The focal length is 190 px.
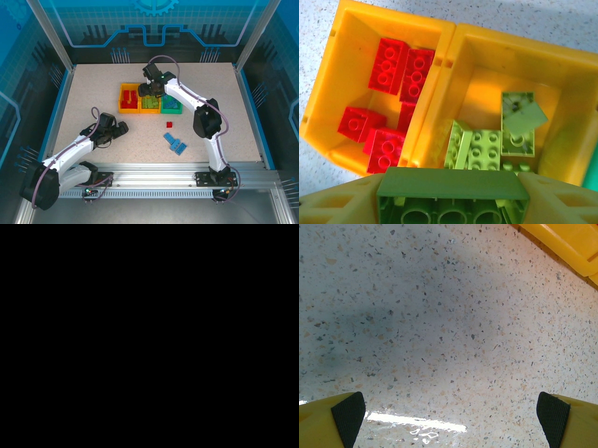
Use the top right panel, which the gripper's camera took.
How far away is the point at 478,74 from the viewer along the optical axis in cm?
21.6

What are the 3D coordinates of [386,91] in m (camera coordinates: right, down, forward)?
(-0.074, -0.024, 0.222)

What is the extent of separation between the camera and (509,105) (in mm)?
187

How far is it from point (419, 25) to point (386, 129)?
110 millimetres

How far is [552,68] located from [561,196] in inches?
4.41

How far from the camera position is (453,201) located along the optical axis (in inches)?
2.88

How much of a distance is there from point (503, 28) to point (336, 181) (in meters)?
0.301

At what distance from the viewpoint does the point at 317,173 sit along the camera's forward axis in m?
0.269

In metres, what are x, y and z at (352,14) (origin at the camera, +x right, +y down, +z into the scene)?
(-0.094, -0.095, 0.180)

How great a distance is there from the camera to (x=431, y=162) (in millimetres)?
167

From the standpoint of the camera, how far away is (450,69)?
0.147 meters

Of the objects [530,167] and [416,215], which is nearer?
[416,215]

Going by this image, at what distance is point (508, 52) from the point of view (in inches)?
5.80

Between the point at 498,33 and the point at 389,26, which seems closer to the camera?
the point at 498,33

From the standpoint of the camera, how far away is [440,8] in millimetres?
238

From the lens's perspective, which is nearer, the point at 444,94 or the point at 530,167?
the point at 444,94

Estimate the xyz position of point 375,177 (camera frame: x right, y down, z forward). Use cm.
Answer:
(-3.3, 3.0, 8.4)

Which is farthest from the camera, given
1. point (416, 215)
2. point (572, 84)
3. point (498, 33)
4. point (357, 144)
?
point (357, 144)

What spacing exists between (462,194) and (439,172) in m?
0.015

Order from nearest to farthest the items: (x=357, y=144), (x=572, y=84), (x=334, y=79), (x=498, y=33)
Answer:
(x=498, y=33)
(x=572, y=84)
(x=334, y=79)
(x=357, y=144)

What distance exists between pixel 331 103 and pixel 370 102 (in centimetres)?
5.6

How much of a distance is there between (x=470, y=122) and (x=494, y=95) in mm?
42

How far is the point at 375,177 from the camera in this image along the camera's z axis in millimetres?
83
